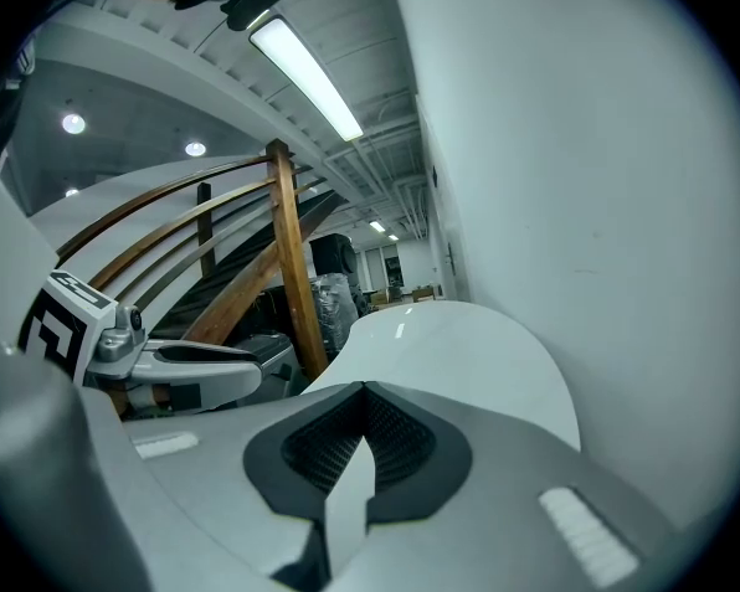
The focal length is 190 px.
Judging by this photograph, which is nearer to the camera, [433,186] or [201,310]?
[201,310]

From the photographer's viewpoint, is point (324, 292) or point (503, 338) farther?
point (324, 292)

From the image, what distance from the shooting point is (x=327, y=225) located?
323.6 centimetres

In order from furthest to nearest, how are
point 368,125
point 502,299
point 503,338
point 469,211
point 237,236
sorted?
point 237,236
point 368,125
point 469,211
point 502,299
point 503,338

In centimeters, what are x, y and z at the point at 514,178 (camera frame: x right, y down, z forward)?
(32.4, -26.1, 31.9)

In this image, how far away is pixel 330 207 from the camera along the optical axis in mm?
2245

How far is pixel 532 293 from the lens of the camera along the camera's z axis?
366 millimetres

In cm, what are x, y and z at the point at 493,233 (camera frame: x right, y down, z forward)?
(40.9, -20.4, 54.4)

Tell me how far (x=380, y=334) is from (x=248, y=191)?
1.22 metres

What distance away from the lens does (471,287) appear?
3.319 ft

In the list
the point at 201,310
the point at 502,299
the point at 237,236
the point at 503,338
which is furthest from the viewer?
the point at 237,236

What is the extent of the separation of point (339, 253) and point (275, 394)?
1967mm

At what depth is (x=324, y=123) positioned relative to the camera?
53.68 inches

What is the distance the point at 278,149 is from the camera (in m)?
1.21

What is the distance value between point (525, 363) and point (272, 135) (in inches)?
78.60

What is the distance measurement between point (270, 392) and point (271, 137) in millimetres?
1884

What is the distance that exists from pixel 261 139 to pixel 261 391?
1.86m

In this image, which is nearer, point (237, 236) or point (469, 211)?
point (469, 211)

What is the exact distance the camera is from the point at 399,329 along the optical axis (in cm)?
67.4

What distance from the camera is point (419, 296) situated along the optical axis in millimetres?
4171

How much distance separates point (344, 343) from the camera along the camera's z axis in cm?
186.8

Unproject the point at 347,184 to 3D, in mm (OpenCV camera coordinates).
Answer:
(-300, -1482, 2267)

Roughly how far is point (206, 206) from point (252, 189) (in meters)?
0.39
